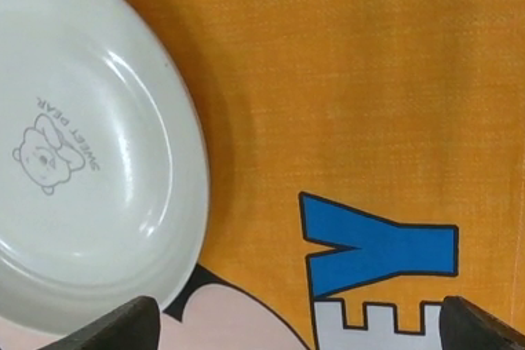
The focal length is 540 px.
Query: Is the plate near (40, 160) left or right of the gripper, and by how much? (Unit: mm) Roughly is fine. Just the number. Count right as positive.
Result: -139
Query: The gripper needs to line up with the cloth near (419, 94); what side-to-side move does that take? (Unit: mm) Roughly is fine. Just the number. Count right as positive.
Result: 50
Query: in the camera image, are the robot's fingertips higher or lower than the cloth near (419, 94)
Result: lower
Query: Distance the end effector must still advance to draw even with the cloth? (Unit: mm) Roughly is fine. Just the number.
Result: 110
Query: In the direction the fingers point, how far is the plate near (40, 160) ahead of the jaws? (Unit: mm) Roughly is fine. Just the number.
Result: 131
